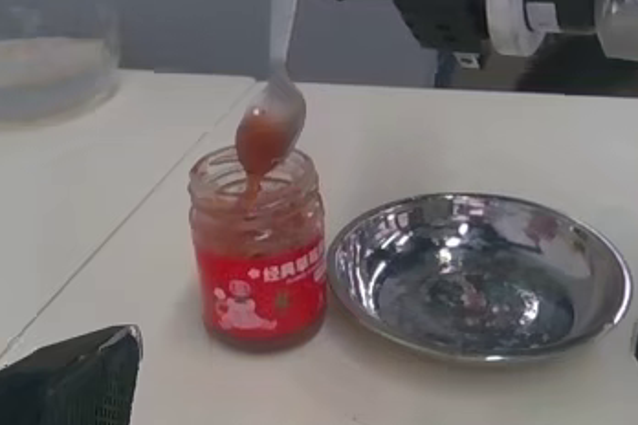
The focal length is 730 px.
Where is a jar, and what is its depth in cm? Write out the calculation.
Pixel: (259, 233)
Endpoints: (195, 250), (323, 245)
Apparent size = √((323 - 195)² + (250 - 245)²) = 128 px
Actual size ≈ 5.4 cm
Distance = focal length · actual size / apparent size = 730 · 5.4 / 128 = 30.8 cm
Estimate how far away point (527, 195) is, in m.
0.446
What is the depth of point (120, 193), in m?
0.467
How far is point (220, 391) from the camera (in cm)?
31.0
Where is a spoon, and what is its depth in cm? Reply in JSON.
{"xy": [270, 127], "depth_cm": 27.8}
